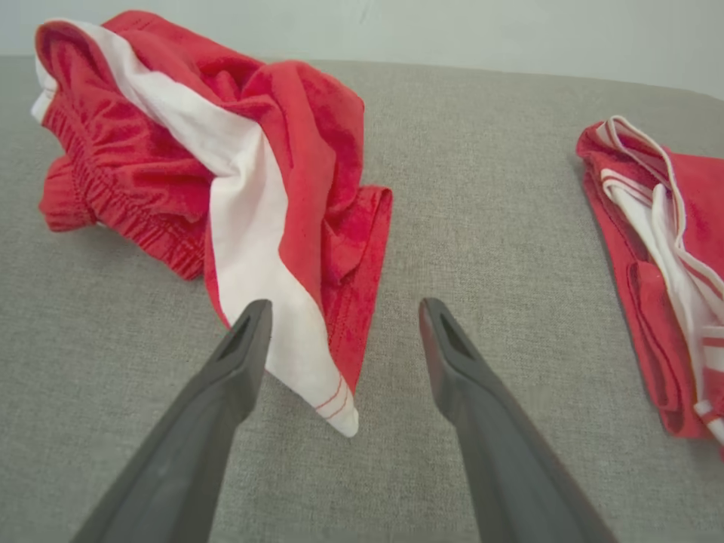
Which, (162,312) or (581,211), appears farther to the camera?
(581,211)

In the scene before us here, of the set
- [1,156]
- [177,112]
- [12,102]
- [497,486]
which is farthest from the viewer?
[12,102]

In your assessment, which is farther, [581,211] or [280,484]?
[581,211]

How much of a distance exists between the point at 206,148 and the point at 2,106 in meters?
0.289

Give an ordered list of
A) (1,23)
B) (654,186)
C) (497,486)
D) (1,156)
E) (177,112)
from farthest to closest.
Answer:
(1,23) → (1,156) → (654,186) → (177,112) → (497,486)

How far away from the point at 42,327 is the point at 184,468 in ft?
0.537

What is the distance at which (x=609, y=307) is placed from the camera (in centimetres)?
18.0

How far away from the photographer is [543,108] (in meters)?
0.298

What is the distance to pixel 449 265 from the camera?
7.50 inches

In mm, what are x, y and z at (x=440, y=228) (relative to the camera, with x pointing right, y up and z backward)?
(43, 23, -204)

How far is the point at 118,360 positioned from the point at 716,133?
450 millimetres

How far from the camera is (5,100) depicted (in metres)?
0.292

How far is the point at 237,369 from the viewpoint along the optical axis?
80mm

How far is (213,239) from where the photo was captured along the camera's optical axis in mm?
142

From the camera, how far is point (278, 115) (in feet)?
0.477

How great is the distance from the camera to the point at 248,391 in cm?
8.4

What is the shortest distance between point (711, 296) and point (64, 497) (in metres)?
0.277

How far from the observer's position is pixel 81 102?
144 millimetres

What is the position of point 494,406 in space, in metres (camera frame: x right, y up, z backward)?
(0.025, -0.026, -0.072)

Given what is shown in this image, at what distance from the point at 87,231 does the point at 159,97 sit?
0.103 meters

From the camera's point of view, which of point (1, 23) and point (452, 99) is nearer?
point (452, 99)

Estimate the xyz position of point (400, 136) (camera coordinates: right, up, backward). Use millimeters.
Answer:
(26, 94, -258)

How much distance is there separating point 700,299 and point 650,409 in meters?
0.052
